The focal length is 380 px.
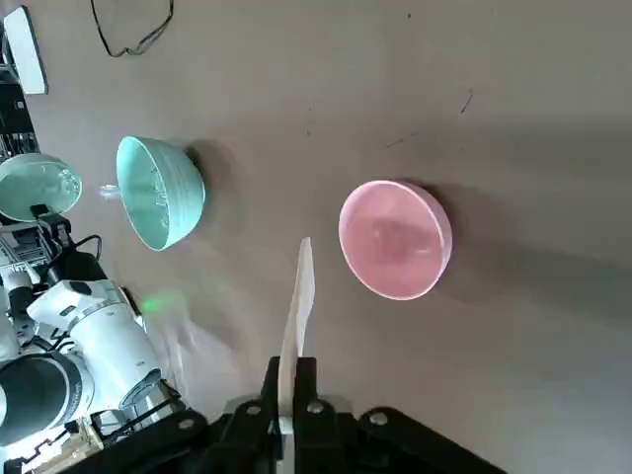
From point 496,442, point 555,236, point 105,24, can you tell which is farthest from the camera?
point 105,24

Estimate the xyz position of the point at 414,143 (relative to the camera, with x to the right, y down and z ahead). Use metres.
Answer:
(0.097, -0.095, 0.381)

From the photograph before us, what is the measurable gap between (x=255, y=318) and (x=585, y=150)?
555mm

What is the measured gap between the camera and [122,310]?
20.12 inches

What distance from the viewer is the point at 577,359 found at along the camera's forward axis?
0.331 meters

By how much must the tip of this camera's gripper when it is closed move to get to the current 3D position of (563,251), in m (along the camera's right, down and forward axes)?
(0.213, -0.044, 0.159)

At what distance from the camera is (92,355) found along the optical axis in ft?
1.551

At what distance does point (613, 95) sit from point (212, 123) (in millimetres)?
520

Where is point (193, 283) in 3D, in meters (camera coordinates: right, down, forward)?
(-0.273, 0.099, 0.839)

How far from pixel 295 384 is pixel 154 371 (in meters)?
0.450

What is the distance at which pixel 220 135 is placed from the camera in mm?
609

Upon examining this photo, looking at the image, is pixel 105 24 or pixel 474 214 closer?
pixel 474 214

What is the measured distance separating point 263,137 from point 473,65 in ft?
0.986

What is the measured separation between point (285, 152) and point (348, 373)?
32.5cm

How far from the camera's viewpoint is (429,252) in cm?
39.5

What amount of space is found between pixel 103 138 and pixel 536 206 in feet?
3.316

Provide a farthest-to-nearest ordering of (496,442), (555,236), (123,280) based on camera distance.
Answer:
(123,280) → (496,442) → (555,236)

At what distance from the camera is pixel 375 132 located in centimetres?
40.8

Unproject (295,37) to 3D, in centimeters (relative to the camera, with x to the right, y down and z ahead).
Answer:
(-2.5, -23.8, 44.9)

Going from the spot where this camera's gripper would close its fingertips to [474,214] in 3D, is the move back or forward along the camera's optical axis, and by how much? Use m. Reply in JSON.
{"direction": "forward", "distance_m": 0.203}

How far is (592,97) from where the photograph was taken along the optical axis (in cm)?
27.4

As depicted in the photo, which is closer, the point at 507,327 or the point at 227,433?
the point at 227,433

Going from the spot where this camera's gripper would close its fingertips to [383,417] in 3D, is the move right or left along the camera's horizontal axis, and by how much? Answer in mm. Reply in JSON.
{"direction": "right", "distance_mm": 26}

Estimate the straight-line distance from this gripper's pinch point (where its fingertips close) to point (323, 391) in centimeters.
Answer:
49.0

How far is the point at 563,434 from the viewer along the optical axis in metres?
0.358

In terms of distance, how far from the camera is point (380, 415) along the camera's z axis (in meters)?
0.102
